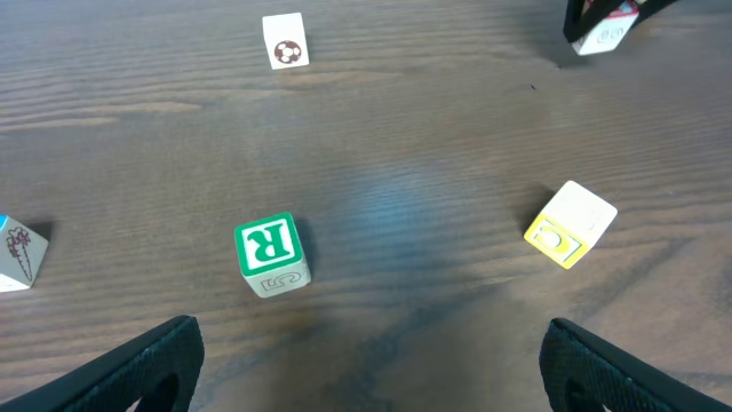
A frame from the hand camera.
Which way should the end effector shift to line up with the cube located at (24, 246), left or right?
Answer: Left.
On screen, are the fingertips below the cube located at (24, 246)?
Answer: Yes.
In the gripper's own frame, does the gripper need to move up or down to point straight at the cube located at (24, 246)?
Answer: Down.
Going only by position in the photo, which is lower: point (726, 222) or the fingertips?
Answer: The fingertips.
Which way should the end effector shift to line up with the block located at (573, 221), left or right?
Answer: Right.
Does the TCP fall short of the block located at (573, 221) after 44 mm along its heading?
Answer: Yes.
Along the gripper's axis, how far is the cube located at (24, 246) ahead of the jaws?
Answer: Roughly 10.1 cm.
